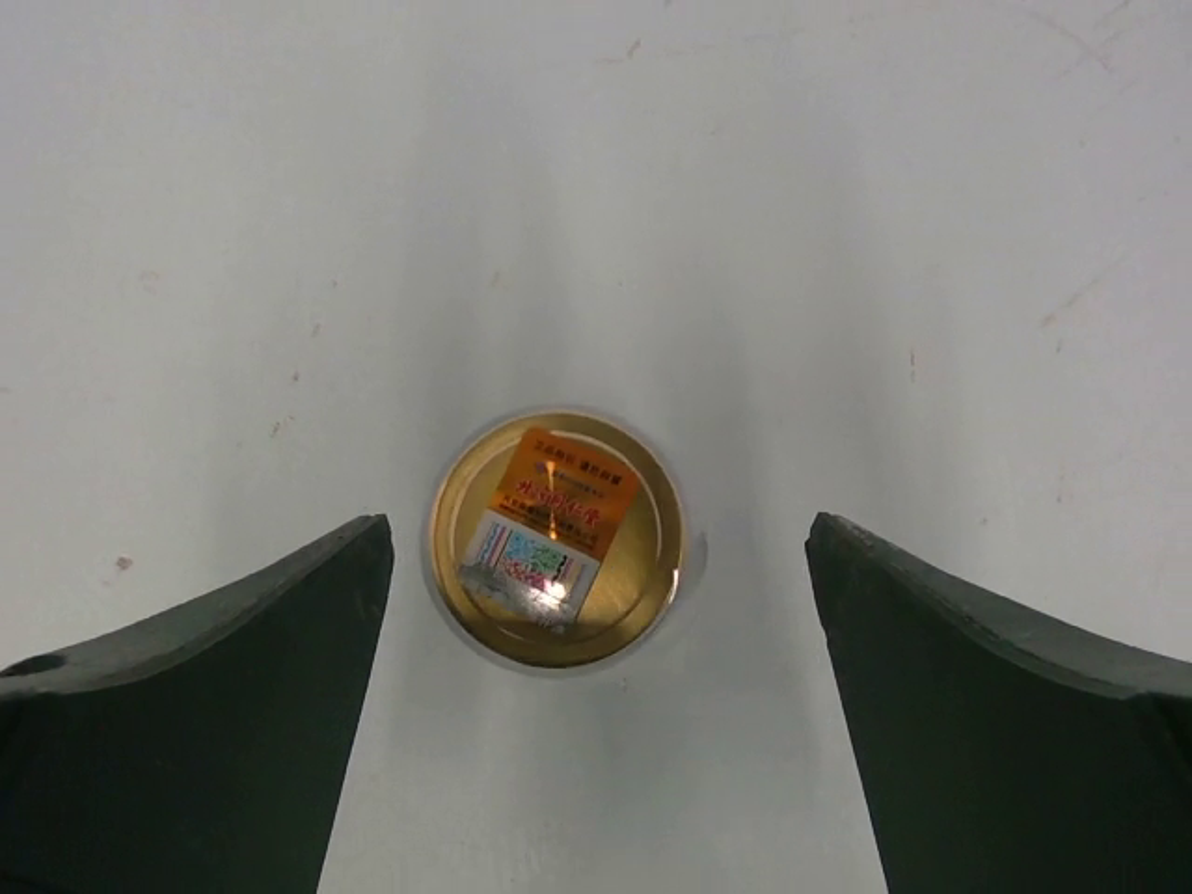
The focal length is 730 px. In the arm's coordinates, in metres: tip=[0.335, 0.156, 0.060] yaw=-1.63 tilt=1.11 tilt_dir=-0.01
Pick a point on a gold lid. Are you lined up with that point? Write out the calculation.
Gold lid: at (623, 576)
Spot straight below the gripper: (613, 548)
Gap right in the picture ≈ 0.002 m
Gap up in the picture ≈ -0.006 m
Picture right, in the arm's axes = (cos(yaw), sin(yaw)) = (cos(-1.63), sin(-1.63)) = (-0.059, -0.998)
Picture up, in the arm's axes = (-sin(yaw), cos(yaw)) = (0.998, -0.059)
Move = gap right × picture right + gap up × picture up = 0.002 × (-0.059, -0.998) + (-0.006) × (0.998, -0.059) = (-0.006, -0.002) m
Target = tip + move = (0.335, 0.156) + (-0.006, -0.002) = (0.329, 0.154) m
Length of the move = √((-0.006)² + (-0.002)²) = 0.006 m
Lined up (within 0.02 m)? 0.006 < 0.02, so yes
